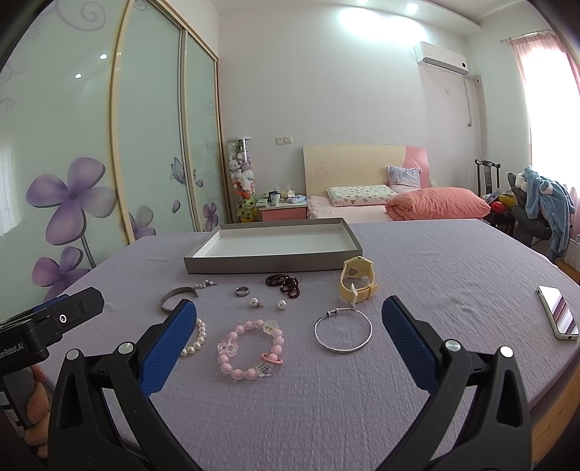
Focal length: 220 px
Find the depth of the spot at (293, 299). 0.31 meters
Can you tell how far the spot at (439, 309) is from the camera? 0.24 meters
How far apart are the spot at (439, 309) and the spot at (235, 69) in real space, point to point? 2.81 meters
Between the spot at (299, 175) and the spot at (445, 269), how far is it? 2.20 meters
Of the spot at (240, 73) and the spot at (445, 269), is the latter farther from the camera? nope
